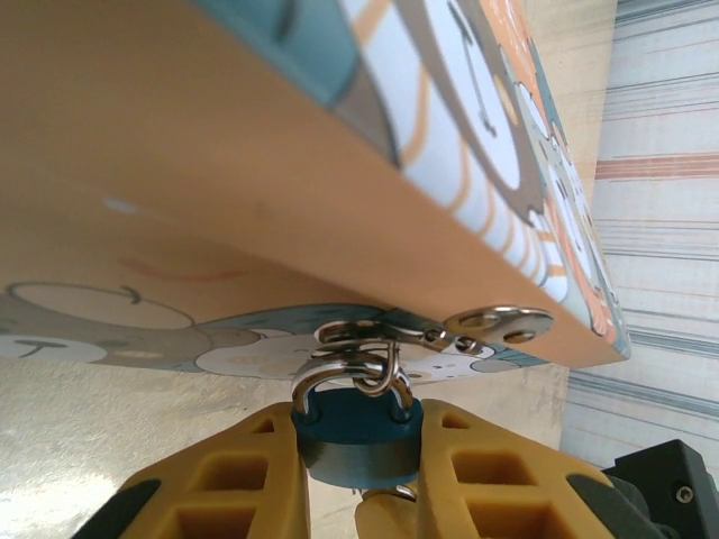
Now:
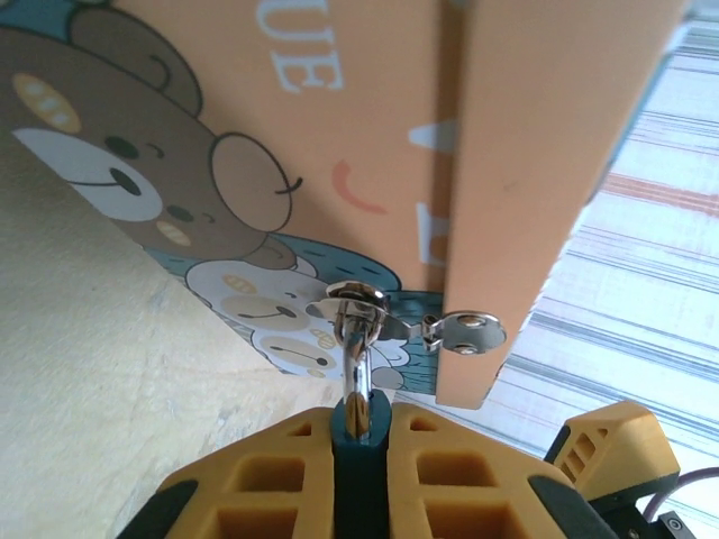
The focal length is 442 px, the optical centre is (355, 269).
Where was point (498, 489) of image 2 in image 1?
on the gripper
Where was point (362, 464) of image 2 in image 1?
moved
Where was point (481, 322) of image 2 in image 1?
moved
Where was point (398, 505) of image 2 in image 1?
on the gripper
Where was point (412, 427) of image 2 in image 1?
on the gripper
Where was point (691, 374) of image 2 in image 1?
out of view
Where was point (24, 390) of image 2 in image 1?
out of view
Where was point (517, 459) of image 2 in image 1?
on the gripper
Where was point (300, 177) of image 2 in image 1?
moved
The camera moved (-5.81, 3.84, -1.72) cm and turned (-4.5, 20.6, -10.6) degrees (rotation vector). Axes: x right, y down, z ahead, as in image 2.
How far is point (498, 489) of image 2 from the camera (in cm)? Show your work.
Same point in image 1: it moves with the camera, so can't triangulate
Estimated depth: about 6.2 cm
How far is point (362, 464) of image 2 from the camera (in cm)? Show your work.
Same point in image 1: it moved, so can't triangulate
Estimated depth: about 7.3 cm
